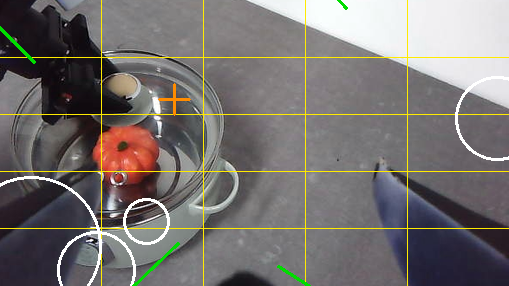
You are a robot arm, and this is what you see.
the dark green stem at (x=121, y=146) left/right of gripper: left
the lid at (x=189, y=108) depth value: 536 mm
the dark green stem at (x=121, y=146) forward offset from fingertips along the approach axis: 307 mm
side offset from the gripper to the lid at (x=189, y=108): left 66 mm
